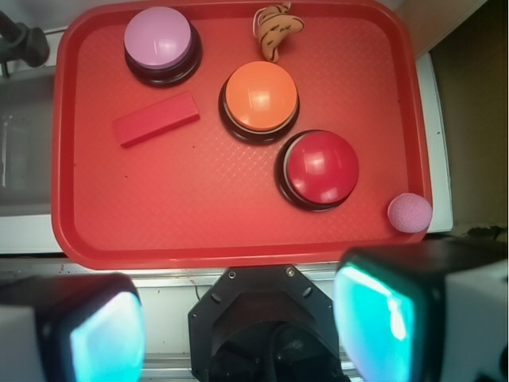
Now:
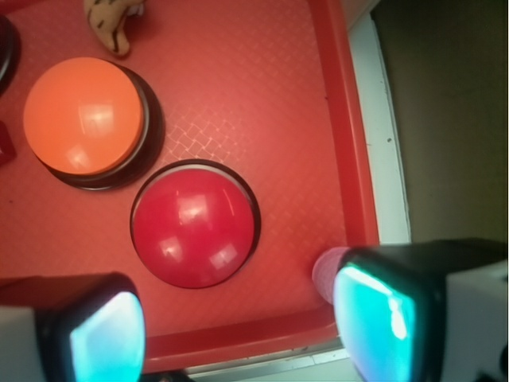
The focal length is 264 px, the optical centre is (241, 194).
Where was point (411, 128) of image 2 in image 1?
[453, 125]
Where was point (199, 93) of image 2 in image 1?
[319, 91]
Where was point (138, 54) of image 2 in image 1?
[282, 63]
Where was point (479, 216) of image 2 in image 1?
[496, 176]
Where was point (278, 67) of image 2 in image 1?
[369, 79]
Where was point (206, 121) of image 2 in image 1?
[323, 108]
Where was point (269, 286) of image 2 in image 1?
[356, 218]
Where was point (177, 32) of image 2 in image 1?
[307, 52]
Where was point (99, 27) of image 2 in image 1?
[268, 44]
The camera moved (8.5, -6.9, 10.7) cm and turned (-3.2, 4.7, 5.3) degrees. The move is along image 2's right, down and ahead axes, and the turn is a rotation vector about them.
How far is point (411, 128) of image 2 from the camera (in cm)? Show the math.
In image 1: (453, 125)
Lens distortion: too large to triangulate
Depth ≈ 19.7 cm
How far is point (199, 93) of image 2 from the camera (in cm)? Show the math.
In image 1: (319, 91)
Lens distortion: small
With the camera's turn undone = (319, 91) rotated by (3.2, -4.7, -5.3) degrees = (287, 70)
Shift in x = 287 - 199 = 88 px
Pixels from centre = 287 - 241 = 46 px
Depth = (focal length · move right - pixels from centre · move ahead) / shift = (264 · 8.5 - 46 · 10.7) / 88 = (2244 - 492.2) / 88 = 1751.8 / 88 = 19.9 cm
